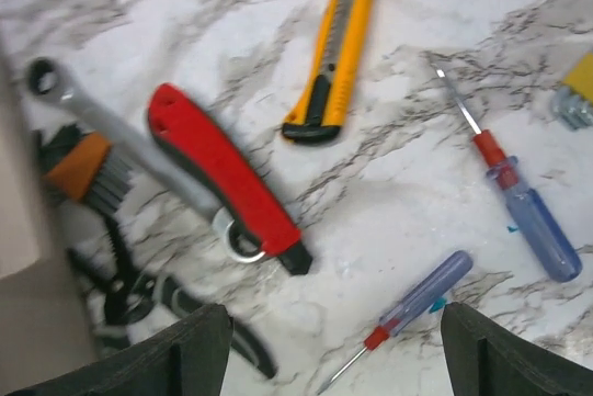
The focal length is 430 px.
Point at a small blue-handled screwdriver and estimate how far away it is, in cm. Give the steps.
Pixel: (421, 292)
Endpoints: (320, 388), (469, 256)
Apparent span = sqrt((469 - 320)^2 + (388 - 256)^2) = 199 px
Actual span: about 13.2 cm
Depth = focal length * actual span / apparent span = 430 * 13.2 / 199 = 28.5 cm
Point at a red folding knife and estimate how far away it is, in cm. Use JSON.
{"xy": [220, 168], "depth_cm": 27.7}
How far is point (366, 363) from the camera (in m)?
0.286
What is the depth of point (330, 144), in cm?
29.0
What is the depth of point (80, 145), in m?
0.310
